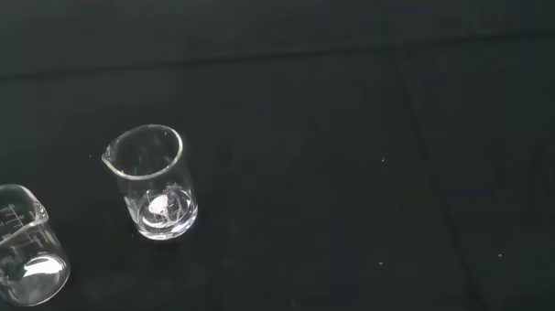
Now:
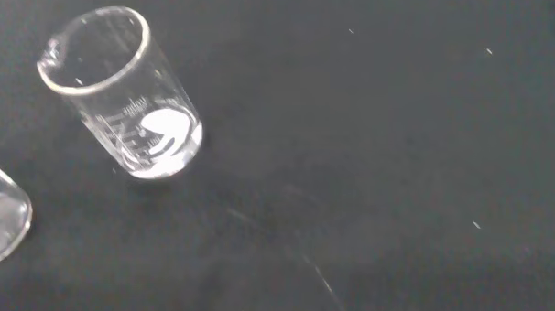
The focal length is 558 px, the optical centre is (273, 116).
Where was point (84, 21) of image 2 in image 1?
[127, 130]
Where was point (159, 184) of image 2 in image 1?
[169, 244]
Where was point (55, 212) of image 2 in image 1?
[89, 266]
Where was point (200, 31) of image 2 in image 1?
[184, 135]
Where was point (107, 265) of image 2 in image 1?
[137, 300]
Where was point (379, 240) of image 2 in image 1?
[324, 273]
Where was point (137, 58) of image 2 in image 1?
[175, 155]
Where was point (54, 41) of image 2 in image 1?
[108, 143]
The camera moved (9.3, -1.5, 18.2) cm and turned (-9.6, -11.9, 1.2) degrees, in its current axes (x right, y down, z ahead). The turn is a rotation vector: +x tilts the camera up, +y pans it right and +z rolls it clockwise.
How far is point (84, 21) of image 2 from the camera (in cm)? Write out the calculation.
Match in image 1: (127, 130)
Lens distortion: small
Corrected for the turn = (127, 130) rotated by (9.6, 11.9, -1.2) degrees = (245, 38)
Shift in x = 245 - 84 = 161 px
Pixels from centre = 245 - 273 = -28 px
Depth = (focal length * move right - pixels from centre * move ahead) / shift = (558 * 9.3 - (-28) * 18.2) / 161 = (5189.4 - (-509.6)) / 161 = 5699 / 161 = 35.4 cm
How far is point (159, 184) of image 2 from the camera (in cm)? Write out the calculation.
Match in image 1: (169, 244)
Lens distortion: small
Corrected for the turn = (169, 244) rotated by (9.6, 11.9, -1.2) degrees = (289, 148)
Shift in x = 289 - 159 = 130 px
Pixels from centre = 289 - 273 = 16 px
Depth = (focal length * move right - pixels from centre * move ahead) / shift = (558 * 9.3 - 16 * 18.2) / 130 = (5189.4 - 291.2) / 130 = 4898.2 / 130 = 37.7 cm
